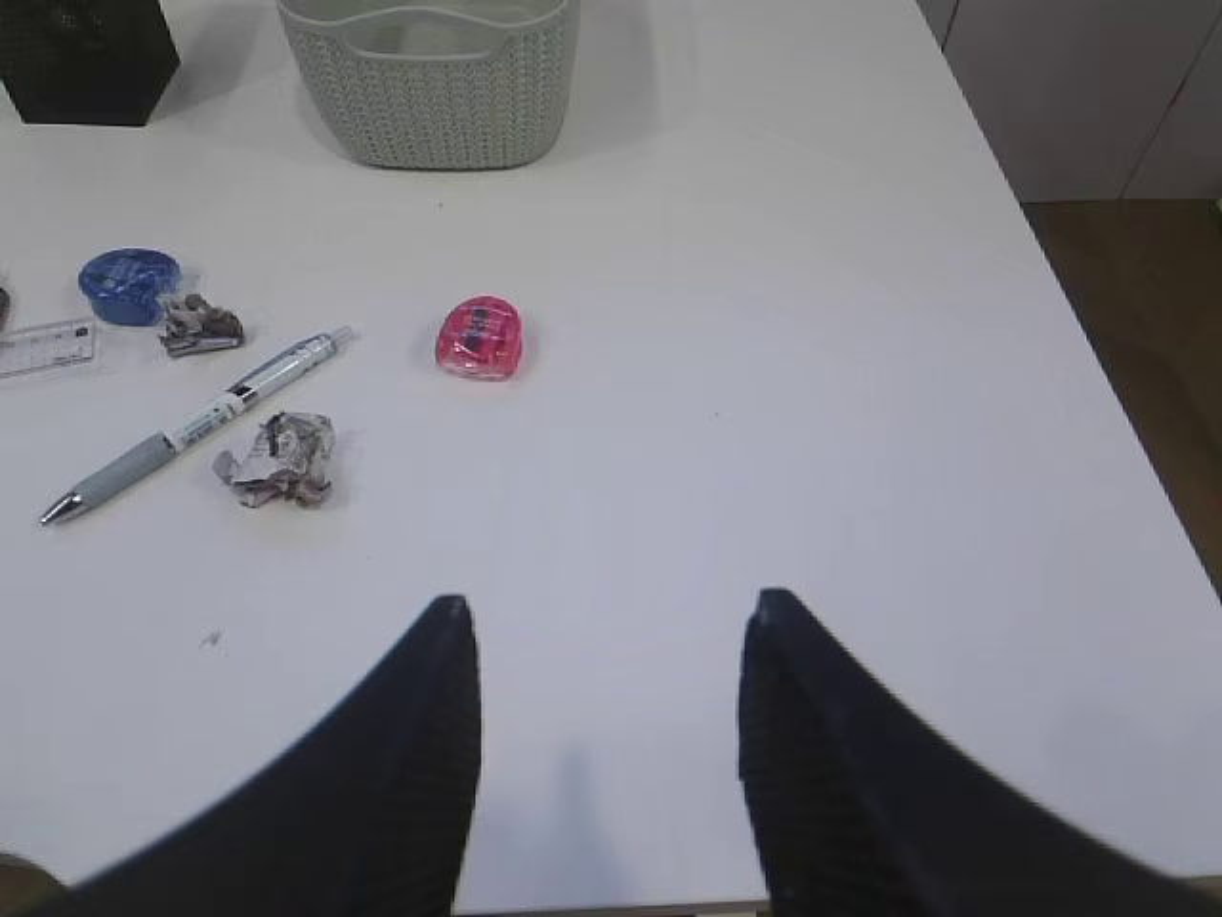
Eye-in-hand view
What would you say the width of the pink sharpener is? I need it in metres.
Approx. 0.039 meters
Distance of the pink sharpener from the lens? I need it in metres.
Approx. 0.430 meters
